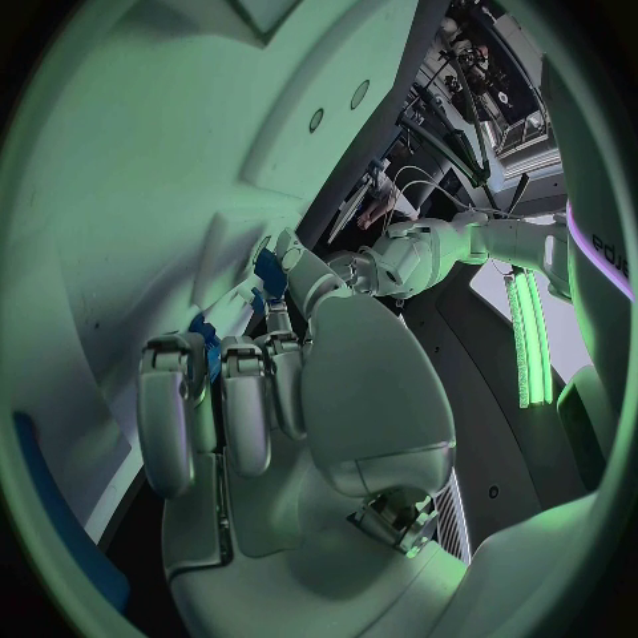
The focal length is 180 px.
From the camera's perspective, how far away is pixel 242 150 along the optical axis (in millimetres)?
63

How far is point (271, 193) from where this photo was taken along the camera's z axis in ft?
0.368

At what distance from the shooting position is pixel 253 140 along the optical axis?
6.4 cm

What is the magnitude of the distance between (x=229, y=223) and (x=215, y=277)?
0.096 ft

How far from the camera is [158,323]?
73mm

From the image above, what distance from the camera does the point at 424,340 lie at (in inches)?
87.36

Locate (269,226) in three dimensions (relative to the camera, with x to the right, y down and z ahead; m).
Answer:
(-0.033, -0.055, 0.124)

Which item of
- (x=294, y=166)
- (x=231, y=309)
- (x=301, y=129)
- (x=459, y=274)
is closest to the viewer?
(x=301, y=129)

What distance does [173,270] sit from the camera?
0.221 feet

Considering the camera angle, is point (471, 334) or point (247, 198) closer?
point (247, 198)

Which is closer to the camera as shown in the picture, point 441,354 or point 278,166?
point 278,166

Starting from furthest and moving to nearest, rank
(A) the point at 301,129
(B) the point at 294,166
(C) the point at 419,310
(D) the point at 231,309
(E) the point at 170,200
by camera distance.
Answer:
(C) the point at 419,310 → (D) the point at 231,309 → (B) the point at 294,166 → (A) the point at 301,129 → (E) the point at 170,200

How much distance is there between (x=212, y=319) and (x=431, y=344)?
2555 mm

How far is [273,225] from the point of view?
129 millimetres

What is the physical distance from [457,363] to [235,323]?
2.163 meters

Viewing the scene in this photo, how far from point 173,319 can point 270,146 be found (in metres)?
0.091

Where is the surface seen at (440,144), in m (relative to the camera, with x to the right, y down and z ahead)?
(0.408, -0.451, 0.380)

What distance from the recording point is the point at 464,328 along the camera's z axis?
5.329 feet

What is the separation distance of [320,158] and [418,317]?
2.959 meters

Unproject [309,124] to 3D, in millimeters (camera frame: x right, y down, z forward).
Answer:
(-2, -84, 74)

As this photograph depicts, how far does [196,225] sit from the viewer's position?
66 mm

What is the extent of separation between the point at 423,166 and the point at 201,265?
1464 millimetres

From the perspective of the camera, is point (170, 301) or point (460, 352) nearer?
point (170, 301)
